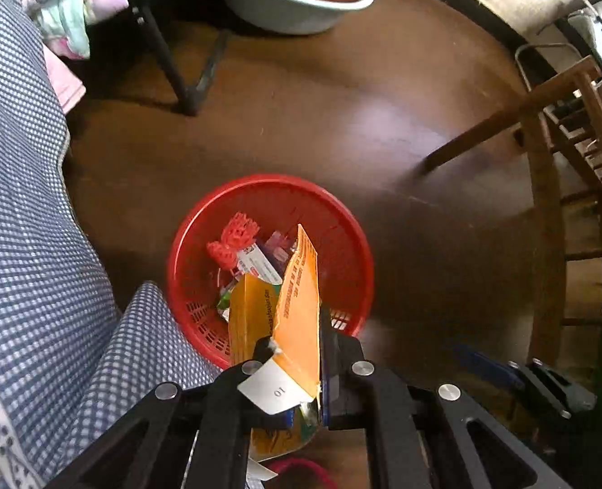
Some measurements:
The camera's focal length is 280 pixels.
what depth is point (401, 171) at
Approximately 53.9 cm.
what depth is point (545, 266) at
Approximately 25.3 cm.
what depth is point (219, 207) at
Approximately 28.0 cm.
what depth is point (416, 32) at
Approximately 66.0 cm.
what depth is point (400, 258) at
Approximately 50.9 cm.
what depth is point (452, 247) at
Approximately 54.5 cm.
